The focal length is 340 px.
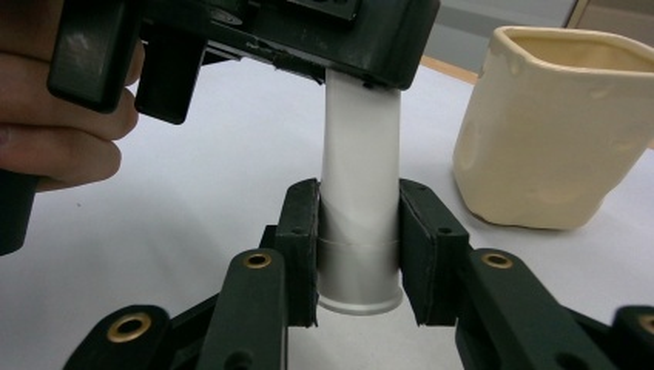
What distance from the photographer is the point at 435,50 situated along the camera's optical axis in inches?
57.68

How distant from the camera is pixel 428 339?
0.165 meters

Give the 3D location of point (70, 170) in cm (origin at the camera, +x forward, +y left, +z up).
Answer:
(12.1, 9.3, 0.5)

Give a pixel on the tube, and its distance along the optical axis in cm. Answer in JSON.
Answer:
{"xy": [358, 191], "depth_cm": 7.6}

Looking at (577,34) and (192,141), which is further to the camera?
(192,141)

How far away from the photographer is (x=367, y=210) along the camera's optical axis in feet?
0.247

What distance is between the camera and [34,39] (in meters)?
0.101

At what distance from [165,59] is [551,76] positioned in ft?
0.556

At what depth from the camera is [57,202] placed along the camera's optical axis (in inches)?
9.09

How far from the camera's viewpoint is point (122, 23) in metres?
0.085

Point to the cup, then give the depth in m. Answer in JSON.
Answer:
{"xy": [563, 122], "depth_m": 0.169}

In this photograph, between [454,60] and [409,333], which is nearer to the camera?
[409,333]

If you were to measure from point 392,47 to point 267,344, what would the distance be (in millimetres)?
54

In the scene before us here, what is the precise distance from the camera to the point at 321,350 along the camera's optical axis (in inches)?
6.25

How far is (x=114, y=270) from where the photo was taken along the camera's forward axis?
0.622 feet

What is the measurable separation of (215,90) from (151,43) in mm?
276

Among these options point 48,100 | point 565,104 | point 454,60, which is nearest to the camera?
point 48,100

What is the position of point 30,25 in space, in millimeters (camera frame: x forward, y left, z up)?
(100, 89, 48)

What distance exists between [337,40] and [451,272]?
0.163 ft
